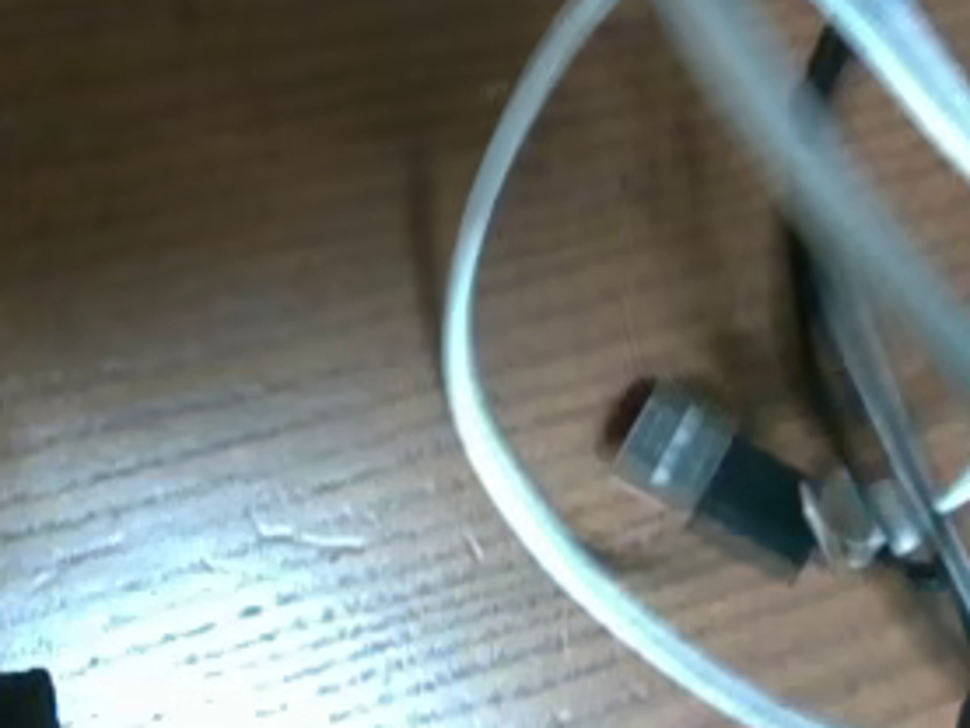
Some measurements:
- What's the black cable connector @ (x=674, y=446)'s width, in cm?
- Around 1.4 centimetres.
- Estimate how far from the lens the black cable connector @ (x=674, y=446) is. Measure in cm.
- Around 16.3 centimetres.
